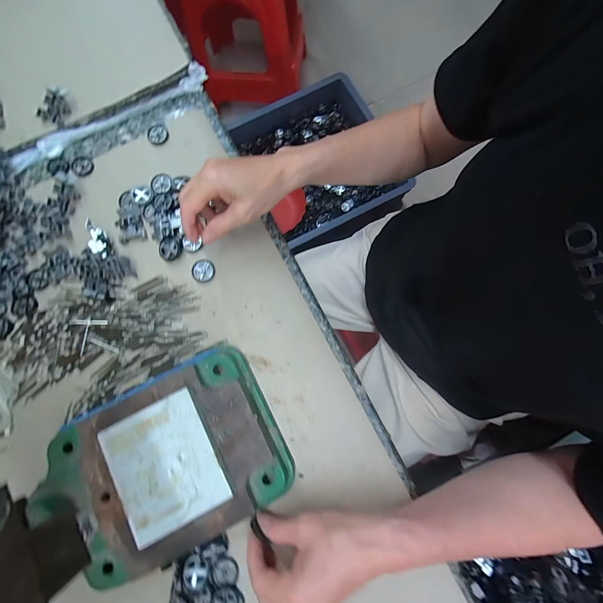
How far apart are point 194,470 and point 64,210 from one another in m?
0.352

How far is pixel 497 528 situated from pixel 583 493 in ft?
0.266

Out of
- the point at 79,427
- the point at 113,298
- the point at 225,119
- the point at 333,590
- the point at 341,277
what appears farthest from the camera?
the point at 225,119

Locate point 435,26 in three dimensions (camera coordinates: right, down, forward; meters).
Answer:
(0.651, -1.338, 1.396)

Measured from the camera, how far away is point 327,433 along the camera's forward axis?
0.315 meters

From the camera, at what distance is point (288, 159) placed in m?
0.289

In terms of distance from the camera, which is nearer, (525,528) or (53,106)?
(525,528)

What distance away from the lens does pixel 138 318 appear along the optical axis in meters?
0.341

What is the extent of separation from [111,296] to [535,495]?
48.8cm

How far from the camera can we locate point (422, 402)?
0.449 m

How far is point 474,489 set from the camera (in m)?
0.271

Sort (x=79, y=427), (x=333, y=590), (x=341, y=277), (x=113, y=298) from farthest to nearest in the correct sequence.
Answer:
1. (x=341, y=277)
2. (x=113, y=298)
3. (x=79, y=427)
4. (x=333, y=590)

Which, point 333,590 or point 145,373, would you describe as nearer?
point 333,590

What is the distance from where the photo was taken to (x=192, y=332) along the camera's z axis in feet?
1.109

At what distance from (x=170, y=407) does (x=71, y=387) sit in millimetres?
149

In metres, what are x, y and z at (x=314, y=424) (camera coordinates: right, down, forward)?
(0.014, 0.135, 0.316)

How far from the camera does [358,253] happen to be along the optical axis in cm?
51.0

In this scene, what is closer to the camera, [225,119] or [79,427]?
[79,427]

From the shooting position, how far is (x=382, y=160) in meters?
0.327

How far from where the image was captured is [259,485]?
0.282 meters

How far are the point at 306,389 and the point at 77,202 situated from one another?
377 mm

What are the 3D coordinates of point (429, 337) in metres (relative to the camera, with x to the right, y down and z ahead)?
(0.165, 0.046, 0.368)

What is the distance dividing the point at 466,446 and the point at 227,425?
1.232ft
